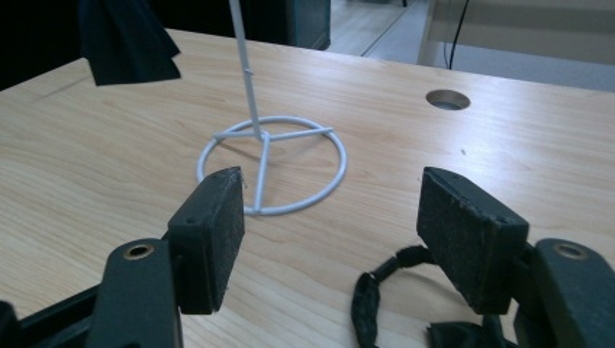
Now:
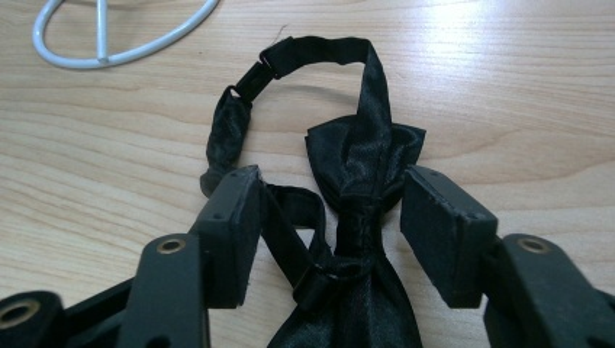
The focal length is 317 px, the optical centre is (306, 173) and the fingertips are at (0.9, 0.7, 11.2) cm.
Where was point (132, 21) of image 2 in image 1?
[273, 176]
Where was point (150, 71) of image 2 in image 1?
[291, 228]
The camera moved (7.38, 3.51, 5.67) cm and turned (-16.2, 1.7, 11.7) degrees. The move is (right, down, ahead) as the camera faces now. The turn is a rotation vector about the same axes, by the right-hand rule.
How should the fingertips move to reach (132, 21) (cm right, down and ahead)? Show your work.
Same point in image 1: (273, 176)
Lens distortion: small
Without the rotation = (273, 176) rotated by (16.2, -1.7, -11.7) degrees = (254, 93)
Disparity in x = 254 − 132 = 122 px
Pixels from centre = 254 − 306 = -52 px
Depth = (focal length × move right − pixels from centre × move ahead) ÷ disparity = (317 × 7.38 − (-52) × 5.67) ÷ 122 = (2339.46 − (-294.84)) ÷ 122 = 2634.3 ÷ 122 = 21.6 cm
Right of the camera ≈ -12.0 cm
Down from the camera ≈ -10.5 cm
From the fingertips = (right, down, depth) − fingertips = (-12.0, -10.5, 21.6) − (0.9, 0.7, 11.2) = (-12.9, -11.2, 10.4) cm
Is that point where the fingertips would close? no
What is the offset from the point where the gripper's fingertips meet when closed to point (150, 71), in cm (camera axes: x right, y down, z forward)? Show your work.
Same point in image 1: (291, 228)
Lens distortion: small
Without the rotation = (291, 228) rotated by (16.2, -1.7, -11.7) degrees = (284, 141)
Disparity in x = 284 − 150 = 134 px
Pixels from centre = 284 − 306 = -22 px
Depth = (focal length × move right − pixels from centre × move ahead) ÷ disparity = (317 × 7.38 − (-22) × 5.67) ÷ 134 = (2339.46 − (-124.74)) ÷ 134 = 2464.2 ÷ 134 = 18.4 cm
Right of the camera ≈ -9.2 cm
Down from the camera ≈ -6.0 cm
From the fingertips = (right, down, depth) − fingertips = (-9.2, -6.0, 18.4) − (0.9, 0.7, 11.2) = (-10.1, -6.7, 7.2) cm
Is that point where the fingertips would close? no
